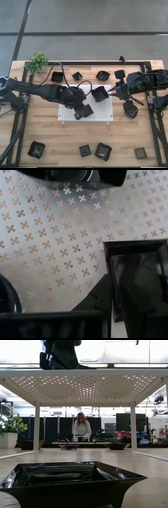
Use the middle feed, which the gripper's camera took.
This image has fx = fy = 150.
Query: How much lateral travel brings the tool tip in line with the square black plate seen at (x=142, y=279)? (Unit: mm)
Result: 24mm right.
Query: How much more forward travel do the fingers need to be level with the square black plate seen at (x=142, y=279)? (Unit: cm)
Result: Around 2.1cm forward.
